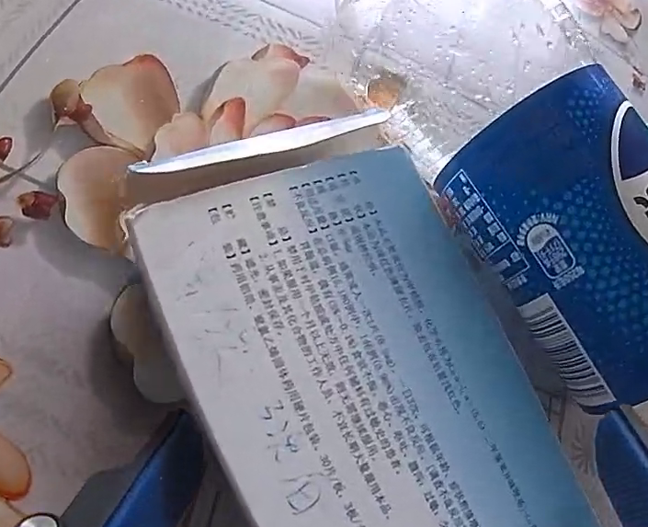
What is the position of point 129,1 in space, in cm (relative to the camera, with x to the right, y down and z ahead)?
(-7.1, -9.0, 17.5)

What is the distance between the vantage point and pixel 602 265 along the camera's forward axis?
0.114 meters

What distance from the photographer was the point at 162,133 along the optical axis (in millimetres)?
160

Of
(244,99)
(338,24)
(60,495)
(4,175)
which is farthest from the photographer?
(338,24)

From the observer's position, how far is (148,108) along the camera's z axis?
0.161 metres

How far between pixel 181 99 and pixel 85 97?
0.030 metres

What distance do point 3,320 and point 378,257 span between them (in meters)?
0.093

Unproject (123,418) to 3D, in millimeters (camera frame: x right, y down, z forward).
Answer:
(-49, 36, 125)

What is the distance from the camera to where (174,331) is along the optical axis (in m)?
0.095

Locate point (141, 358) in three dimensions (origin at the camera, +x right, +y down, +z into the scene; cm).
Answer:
(-4.5, 2.3, 13.1)

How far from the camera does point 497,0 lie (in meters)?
0.246

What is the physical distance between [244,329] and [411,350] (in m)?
0.034

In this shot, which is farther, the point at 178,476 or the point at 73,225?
the point at 73,225

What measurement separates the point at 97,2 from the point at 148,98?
4.8 centimetres

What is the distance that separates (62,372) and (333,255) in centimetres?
7.2

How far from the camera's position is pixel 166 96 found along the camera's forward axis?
0.165 metres

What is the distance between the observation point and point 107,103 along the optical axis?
0.516ft

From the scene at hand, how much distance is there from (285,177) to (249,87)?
7.3cm

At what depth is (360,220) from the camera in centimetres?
12.0

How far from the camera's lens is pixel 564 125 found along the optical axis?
0.117 m

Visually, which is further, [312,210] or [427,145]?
[427,145]

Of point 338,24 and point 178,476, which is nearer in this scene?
point 178,476

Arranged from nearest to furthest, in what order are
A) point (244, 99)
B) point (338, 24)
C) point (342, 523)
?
point (342, 523) → point (244, 99) → point (338, 24)
